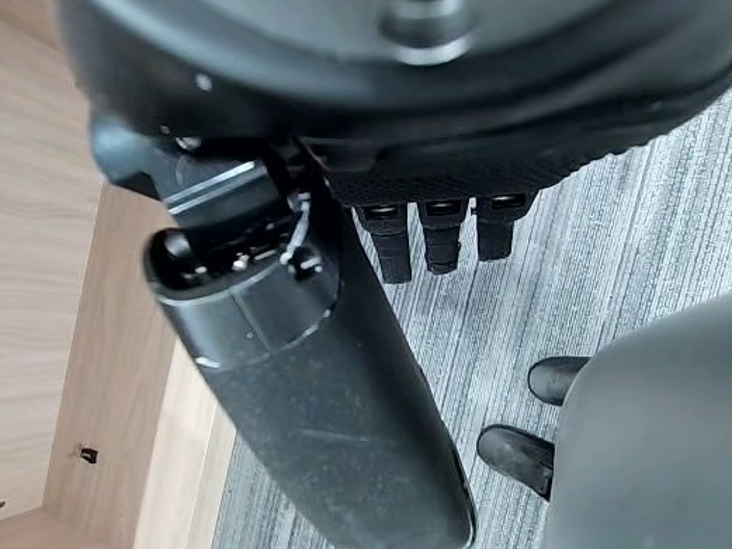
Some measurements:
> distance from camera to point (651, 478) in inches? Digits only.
3.2
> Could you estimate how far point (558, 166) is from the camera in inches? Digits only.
2.7
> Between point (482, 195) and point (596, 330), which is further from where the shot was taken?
point (596, 330)
